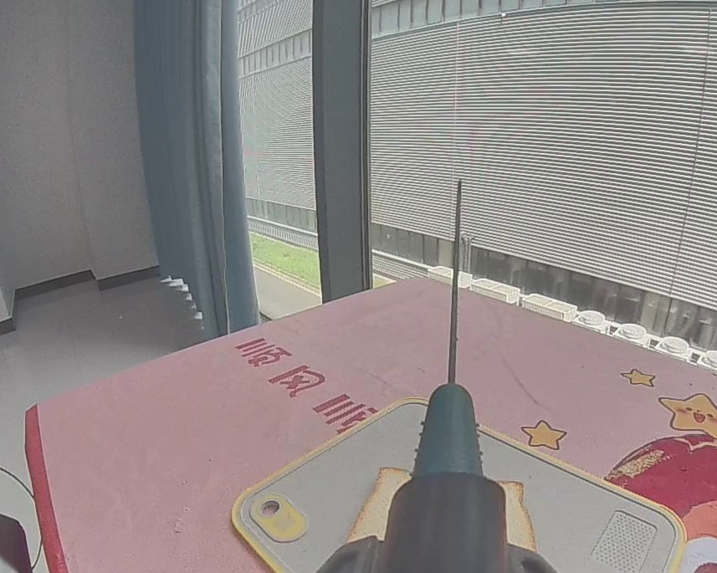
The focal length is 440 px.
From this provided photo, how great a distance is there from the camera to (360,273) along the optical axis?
155.7 cm

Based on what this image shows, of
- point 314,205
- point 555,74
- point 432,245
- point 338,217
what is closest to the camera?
point 555,74

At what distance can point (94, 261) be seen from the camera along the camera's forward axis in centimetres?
321.1

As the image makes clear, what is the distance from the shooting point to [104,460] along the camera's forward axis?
0.331m

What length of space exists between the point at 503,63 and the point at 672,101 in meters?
0.424

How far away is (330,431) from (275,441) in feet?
0.152

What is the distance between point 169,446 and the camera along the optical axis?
13.63 inches

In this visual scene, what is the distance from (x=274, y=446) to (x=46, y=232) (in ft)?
12.066

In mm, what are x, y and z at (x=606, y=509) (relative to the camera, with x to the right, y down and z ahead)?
(162, 149, 237)

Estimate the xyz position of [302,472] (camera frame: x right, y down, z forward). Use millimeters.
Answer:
(-44, 134, 305)

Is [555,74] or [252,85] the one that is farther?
[252,85]

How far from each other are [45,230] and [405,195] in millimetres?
3112

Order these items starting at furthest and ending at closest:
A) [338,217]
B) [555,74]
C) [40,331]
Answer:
[40,331], [338,217], [555,74]

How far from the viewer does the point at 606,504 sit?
241 mm

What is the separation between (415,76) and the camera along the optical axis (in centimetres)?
121.0

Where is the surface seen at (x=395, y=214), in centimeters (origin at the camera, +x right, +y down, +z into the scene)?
(11.5, -23.4, 141.6)

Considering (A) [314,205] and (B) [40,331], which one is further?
(B) [40,331]

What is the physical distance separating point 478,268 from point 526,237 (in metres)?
0.187

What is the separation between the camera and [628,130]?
0.766 meters

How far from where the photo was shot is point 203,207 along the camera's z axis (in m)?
1.991

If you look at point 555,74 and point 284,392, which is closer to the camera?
point 284,392

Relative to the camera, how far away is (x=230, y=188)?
1860 millimetres
